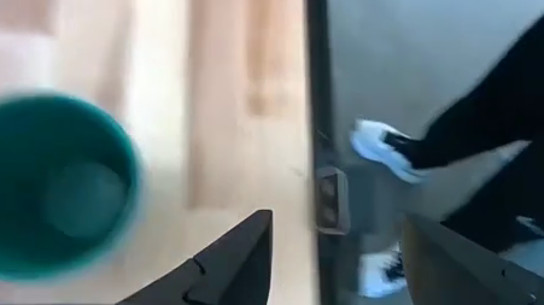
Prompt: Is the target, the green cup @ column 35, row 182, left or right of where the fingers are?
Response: left

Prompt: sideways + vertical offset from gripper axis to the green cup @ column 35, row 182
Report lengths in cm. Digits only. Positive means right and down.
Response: [-16.8, 3.2]

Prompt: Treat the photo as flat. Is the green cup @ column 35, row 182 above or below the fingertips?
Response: above

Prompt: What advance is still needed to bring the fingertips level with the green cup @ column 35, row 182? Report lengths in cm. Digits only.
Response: 11.0

